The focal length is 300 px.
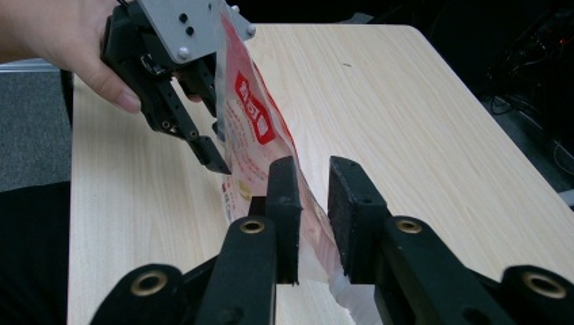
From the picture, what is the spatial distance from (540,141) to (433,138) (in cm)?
159.5

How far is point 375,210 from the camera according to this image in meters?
0.075

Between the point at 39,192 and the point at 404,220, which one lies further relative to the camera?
the point at 39,192

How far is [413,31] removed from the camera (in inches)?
23.21

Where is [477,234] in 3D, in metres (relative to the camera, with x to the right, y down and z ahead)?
(0.230, 0.088, 0.353)

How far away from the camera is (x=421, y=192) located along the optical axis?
368mm

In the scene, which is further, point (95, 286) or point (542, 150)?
point (542, 150)

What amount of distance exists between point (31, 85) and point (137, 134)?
1.053m

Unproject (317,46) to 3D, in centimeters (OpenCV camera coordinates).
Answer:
(5.1, -19.2, 48.8)

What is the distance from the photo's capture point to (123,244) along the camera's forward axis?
0.262 metres

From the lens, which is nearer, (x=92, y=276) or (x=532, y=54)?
(x=92, y=276)

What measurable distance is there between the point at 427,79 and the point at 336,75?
17.3 cm

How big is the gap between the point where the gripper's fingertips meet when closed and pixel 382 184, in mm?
273

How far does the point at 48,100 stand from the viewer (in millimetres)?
1021

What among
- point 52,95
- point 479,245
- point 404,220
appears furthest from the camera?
point 52,95

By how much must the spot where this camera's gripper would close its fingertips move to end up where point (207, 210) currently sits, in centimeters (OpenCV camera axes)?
(-8.8, 4.2, 18.3)

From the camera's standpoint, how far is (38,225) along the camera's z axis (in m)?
0.320

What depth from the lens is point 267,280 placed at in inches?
2.13

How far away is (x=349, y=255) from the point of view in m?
0.079

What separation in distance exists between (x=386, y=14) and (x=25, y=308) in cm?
150.2

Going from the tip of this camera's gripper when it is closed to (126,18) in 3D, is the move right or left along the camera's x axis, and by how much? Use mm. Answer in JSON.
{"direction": "left", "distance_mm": 111}

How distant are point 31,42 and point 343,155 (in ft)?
1.027

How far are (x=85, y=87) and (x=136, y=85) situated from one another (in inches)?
7.74

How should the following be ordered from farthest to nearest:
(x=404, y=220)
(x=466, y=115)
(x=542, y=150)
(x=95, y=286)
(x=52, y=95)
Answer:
(x=542, y=150) > (x=52, y=95) > (x=466, y=115) > (x=95, y=286) > (x=404, y=220)

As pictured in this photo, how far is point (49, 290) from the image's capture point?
11.82 inches

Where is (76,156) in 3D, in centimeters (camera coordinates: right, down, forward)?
(-21.4, -0.6, 29.7)

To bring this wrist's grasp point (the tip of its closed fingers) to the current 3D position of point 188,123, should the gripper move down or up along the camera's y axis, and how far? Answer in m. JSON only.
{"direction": "up", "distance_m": 0.036}
